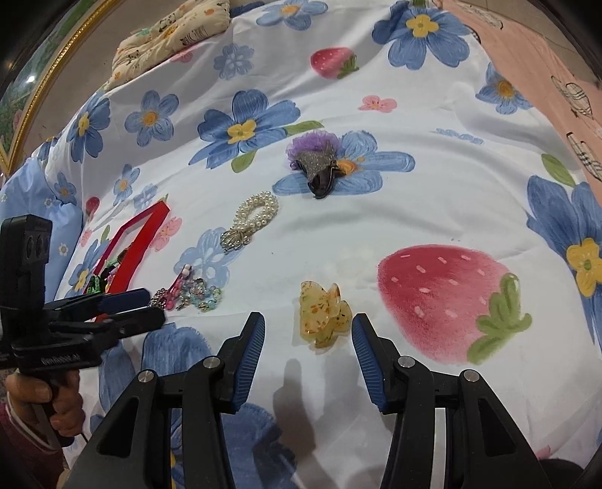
Question: Which is farther away in this picture, the bedspread near (432, 196) or the spot at pixel (361, 85)? Answer in JSON.
Answer: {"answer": "spot at pixel (361, 85)"}

Question: How far away from the viewer does the spot at pixel (450, 367) sit (cm)? Answer in JSON.
Answer: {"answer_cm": 11.1}

Question: What's the distance to the spot at pixel (361, 438) from the camera position (cm)? Answer in JSON.
Answer: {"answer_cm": 10.2}

Question: How much is the distance from the bedspread near (432, 196) to the spot at pixel (265, 405) (cm)? Answer in JSON.
Answer: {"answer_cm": 23.6}

Question: The spot at pixel (227, 116) — depth (cm)? Answer in JSON.
Answer: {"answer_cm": 49.1}

Question: The spot at pixel (265, 405) is how far from the camera (cm)? Answer in JSON.
Answer: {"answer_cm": 12.7}

Question: what depth is the spot at pixel (399, 365) at
Report lengths in cm. Answer in JSON.
Answer: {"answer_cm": 7.1}

